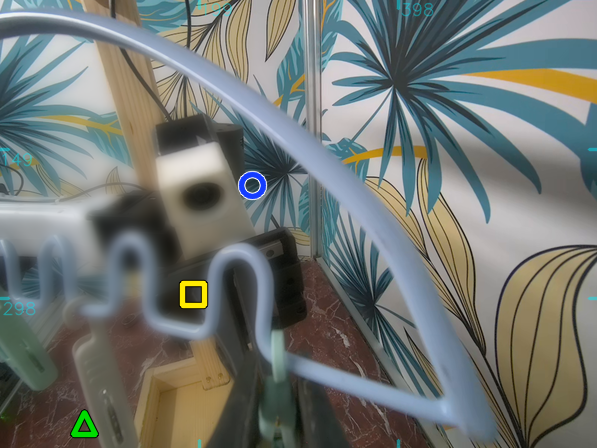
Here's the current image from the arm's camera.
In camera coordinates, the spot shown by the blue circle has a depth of 728 mm.
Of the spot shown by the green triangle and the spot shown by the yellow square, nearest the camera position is the spot shown by the yellow square.
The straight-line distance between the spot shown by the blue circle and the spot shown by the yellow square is 603 mm.
